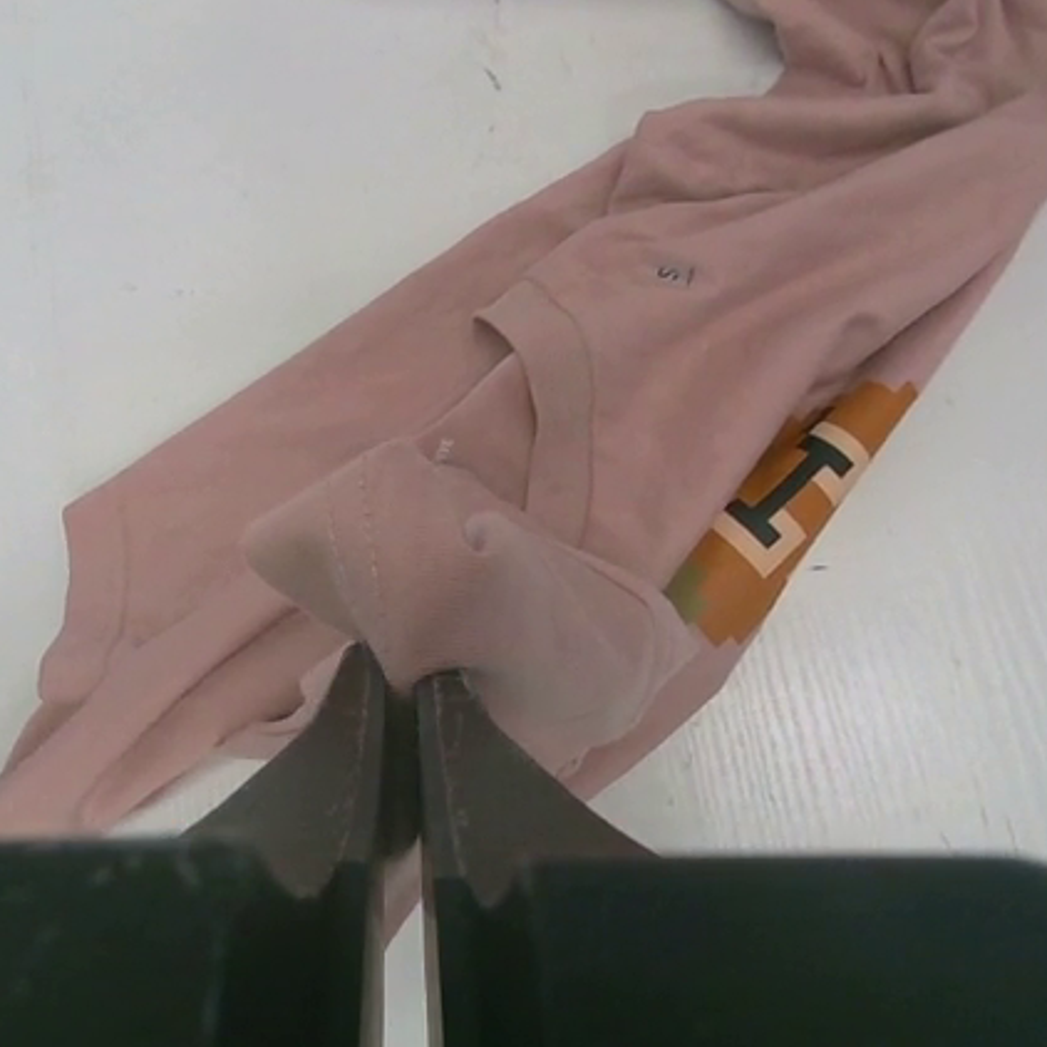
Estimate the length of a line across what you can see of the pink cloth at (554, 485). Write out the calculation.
Actual size ≈ 19.9 cm
Endpoints: (387, 293), (722, 678)
Size in the image = √((722 - 387)² + (678 - 293)²) = 510 px
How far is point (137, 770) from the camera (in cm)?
35.9
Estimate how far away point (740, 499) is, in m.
0.331
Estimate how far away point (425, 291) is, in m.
0.391
